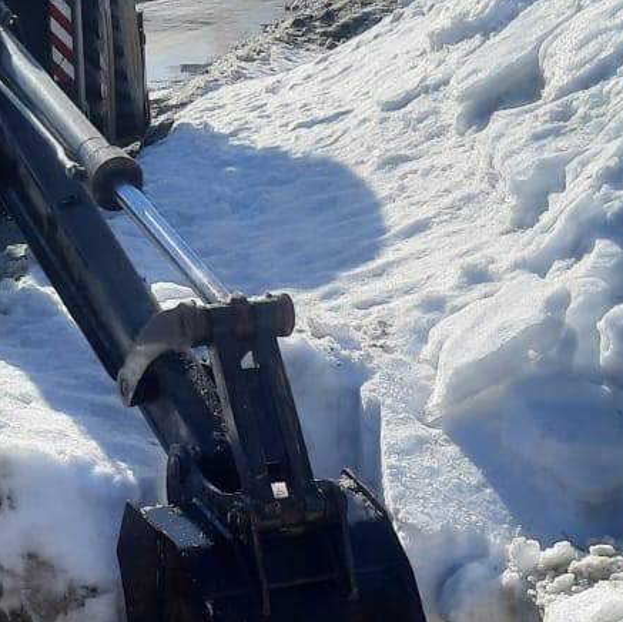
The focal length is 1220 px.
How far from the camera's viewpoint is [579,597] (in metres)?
3.18

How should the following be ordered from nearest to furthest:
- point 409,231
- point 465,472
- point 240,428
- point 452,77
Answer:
point 240,428 < point 465,472 < point 409,231 < point 452,77

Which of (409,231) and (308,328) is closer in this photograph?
(308,328)

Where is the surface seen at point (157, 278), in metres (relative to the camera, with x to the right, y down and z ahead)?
(-0.70, -0.15, 5.51)

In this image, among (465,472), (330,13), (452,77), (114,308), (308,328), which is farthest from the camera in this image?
(330,13)

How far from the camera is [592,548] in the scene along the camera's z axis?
11.3ft

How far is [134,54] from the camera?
8807mm

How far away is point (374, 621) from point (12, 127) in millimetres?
1995

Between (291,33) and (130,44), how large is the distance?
550cm

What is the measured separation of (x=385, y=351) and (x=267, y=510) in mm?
2013

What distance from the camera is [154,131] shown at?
922cm

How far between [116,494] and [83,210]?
848 mm

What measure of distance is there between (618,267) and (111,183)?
193cm

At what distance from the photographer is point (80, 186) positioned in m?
3.38

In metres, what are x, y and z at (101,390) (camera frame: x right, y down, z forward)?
(-0.75, 0.28, 4.38)

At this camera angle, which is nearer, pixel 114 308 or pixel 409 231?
pixel 114 308

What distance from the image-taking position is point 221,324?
2739 mm

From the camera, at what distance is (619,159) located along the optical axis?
15.3ft

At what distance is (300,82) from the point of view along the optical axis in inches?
379

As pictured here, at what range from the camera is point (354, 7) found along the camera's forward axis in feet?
49.9

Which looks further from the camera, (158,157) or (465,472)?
(158,157)

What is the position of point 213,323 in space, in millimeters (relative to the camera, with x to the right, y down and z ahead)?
(-221, 26, 2736)

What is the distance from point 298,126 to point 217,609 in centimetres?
594
